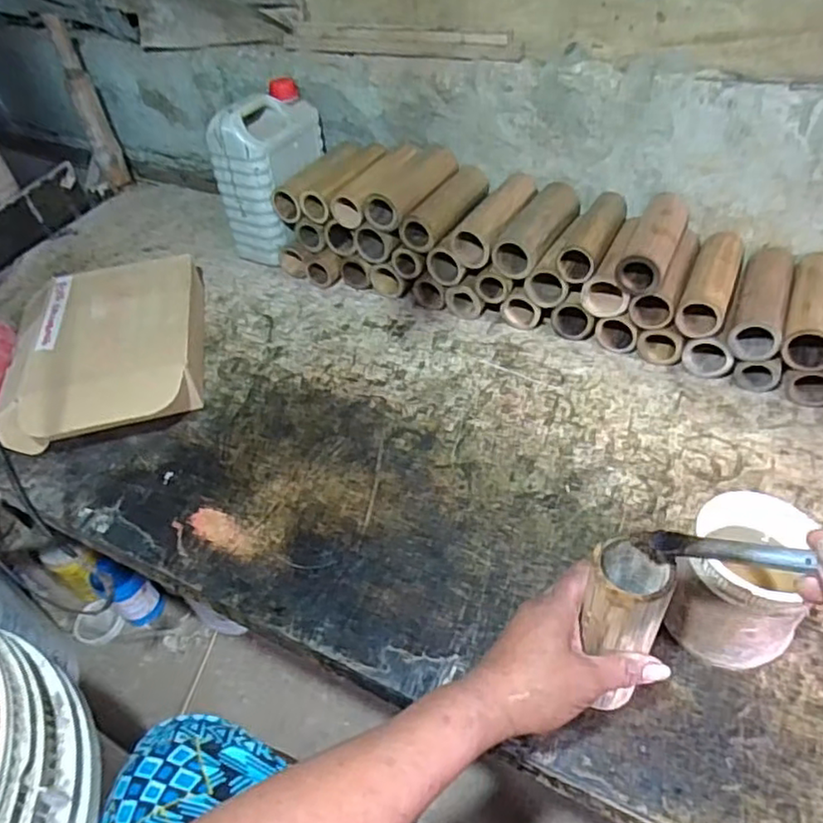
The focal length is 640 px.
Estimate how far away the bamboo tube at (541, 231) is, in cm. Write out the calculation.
Edges: (570, 186), (499, 273)
Actual span ≈ 15.1 cm
Span in pixels = √((570 - 499)² + (273 - 186)²) = 112 px
Distance from the camera = focal length × actual span / span in pixels = 640 × 15.1 / 112 = 86.3 cm
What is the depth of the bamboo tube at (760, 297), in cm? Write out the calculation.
Edges: (772, 247), (752, 362)
Actual span ≈ 14.3 cm
Span in pixels = √((772 - 752)² + (362 - 247)²) = 117 px
Distance from the camera = focal length × actual span / span in pixels = 640 × 14.3 / 117 = 78.2 cm
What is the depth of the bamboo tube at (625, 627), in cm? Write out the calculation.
Edges: (640, 535), (605, 710)
Actual span ≈ 13.4 cm
Span in pixels = √((640 - 605)² + (710 - 535)²) = 178 px
Distance from the camera = focal length × actual span / span in pixels = 640 × 13.4 / 178 = 48.2 cm
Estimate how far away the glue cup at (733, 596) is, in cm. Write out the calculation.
Edges: (740, 490), (740, 670)
Actual span ≈ 15.0 cm
Span in pixels = 670 - 490 = 180 px
Distance from the camera = focal length × actual span / span in pixels = 640 × 15.0 / 180 = 53.3 cm
